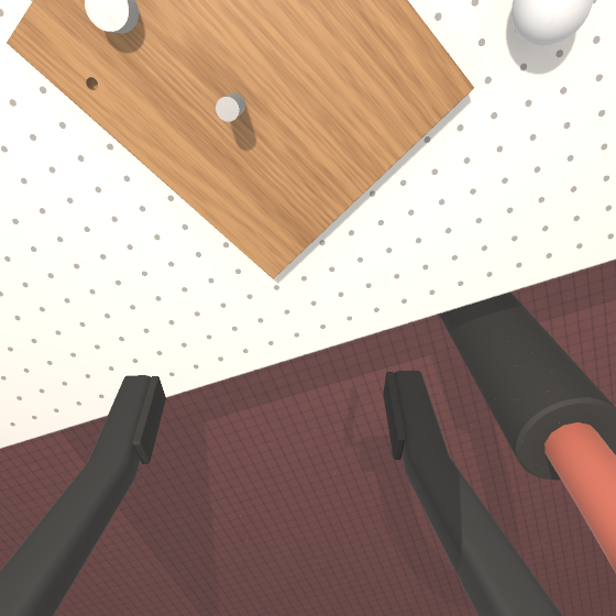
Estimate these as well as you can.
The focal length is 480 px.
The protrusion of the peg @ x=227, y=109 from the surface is 3.3 cm.
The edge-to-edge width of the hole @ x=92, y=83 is 0.7 cm.
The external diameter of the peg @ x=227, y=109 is 1.2 cm.
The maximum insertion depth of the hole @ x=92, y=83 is 0.7 cm.
